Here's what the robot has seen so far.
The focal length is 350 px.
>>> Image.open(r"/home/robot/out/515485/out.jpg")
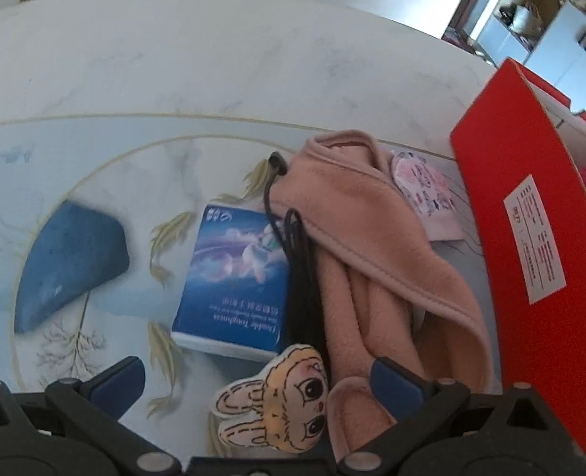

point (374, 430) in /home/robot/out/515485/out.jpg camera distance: 14.2 cm
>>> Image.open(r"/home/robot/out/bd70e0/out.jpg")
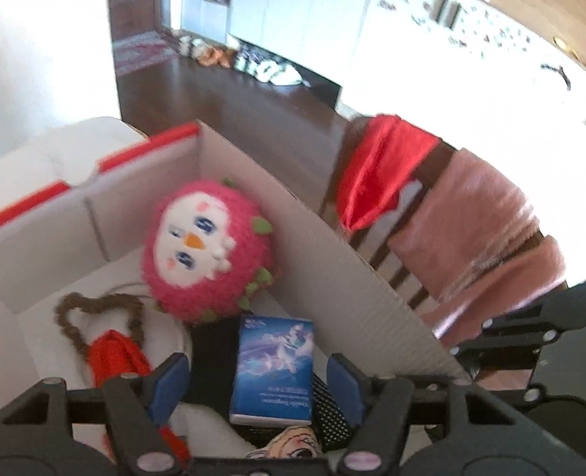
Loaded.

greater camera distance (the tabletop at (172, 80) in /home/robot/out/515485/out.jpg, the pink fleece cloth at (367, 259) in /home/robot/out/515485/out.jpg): the tabletop
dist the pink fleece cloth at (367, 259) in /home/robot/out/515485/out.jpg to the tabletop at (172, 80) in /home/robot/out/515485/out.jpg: 22.2 cm
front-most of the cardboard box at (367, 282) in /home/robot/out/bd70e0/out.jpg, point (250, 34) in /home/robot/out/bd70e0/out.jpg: the cardboard box at (367, 282) in /home/robot/out/bd70e0/out.jpg
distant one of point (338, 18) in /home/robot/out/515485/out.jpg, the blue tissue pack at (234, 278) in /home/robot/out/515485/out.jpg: point (338, 18) in /home/robot/out/515485/out.jpg
